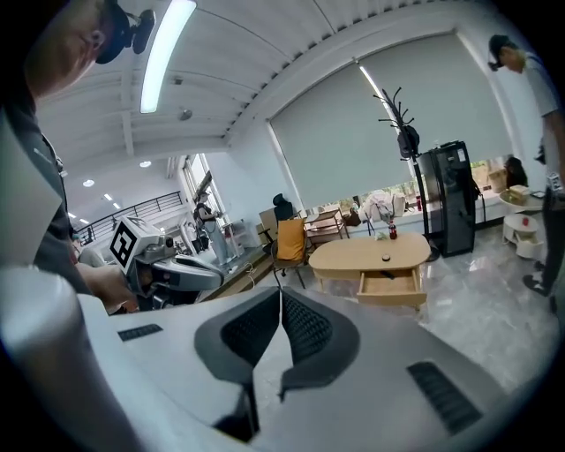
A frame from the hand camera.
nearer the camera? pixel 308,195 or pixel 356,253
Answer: Pixel 356,253 is nearer the lens.
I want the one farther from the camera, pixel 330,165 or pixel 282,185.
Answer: Pixel 282,185, it's more distant.
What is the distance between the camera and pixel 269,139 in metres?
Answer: The camera is 2.14 m from pixel 269,139.
